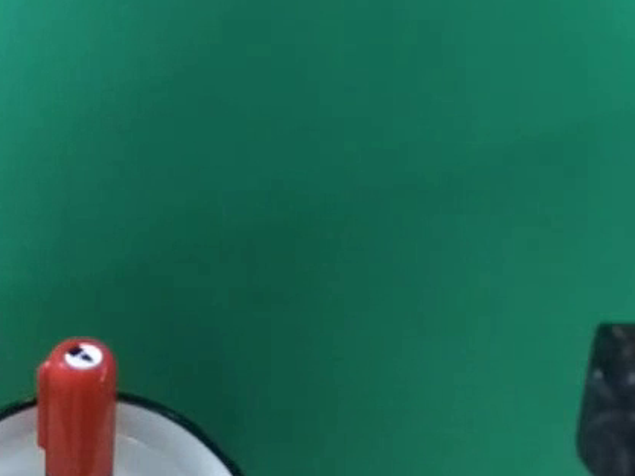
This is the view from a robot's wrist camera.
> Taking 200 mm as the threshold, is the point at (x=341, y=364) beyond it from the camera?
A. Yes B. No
A.
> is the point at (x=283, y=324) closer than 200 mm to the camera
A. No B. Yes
A.
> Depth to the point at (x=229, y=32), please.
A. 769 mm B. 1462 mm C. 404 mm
C.
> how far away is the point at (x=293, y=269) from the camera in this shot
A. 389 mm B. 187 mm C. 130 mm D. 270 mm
A.
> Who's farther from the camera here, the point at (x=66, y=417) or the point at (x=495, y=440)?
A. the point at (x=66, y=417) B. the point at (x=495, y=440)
B.
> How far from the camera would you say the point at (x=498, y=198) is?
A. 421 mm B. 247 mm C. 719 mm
A.
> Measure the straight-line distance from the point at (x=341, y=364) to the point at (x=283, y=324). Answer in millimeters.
23 mm.
